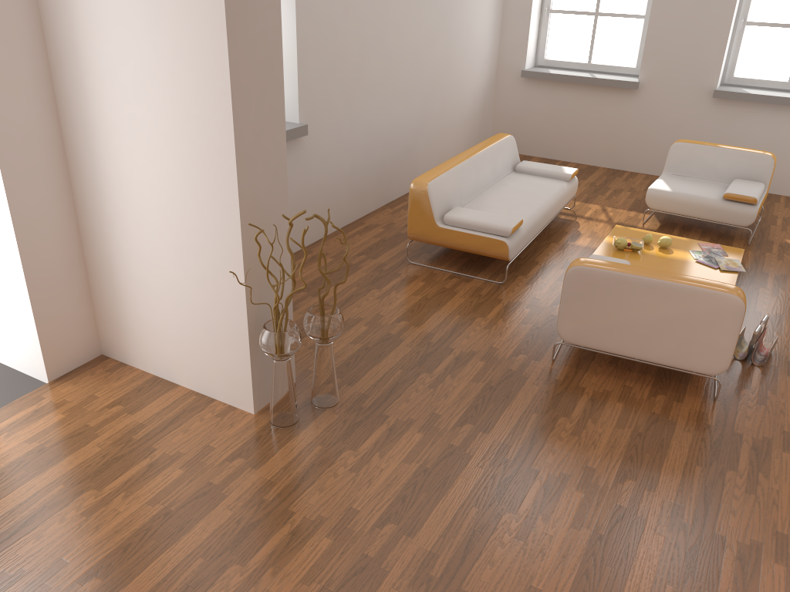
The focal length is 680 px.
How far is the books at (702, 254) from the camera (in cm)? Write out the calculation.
Edge pixels: (691, 255), (726, 255)
Real size ≈ 27.4 cm
Apparent size = 726 - 691 = 35 px
Depth = focal length × real size / apparent size = 680 × 27.4 / 35 = 532.3 cm
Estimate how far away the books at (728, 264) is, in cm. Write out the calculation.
Edge pixels: (715, 256), (745, 271)
Real size ≈ 25.0 cm
Apparent size = √((745 - 715)² + (271 - 256)²) = 34 px
Depth = focal length × real size / apparent size = 680 × 25.0 / 34 = 500.0 cm
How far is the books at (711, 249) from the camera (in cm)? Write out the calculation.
Edge pixels: (698, 241), (728, 255)
Real size ≈ 25.3 cm
Apparent size = √((728 - 698)² + (255 - 241)²) = 33 px
Depth = focal length × real size / apparent size = 680 × 25.3 / 33 = 521.3 cm
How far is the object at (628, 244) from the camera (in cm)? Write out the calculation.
Edge pixels: (612, 242), (643, 246)
Real size ≈ 24.2 cm
Apparent size = √((643 - 612)² + (246 - 242)²) = 31 px
Depth = focal length × real size / apparent size = 680 × 24.2 / 31 = 530.8 cm
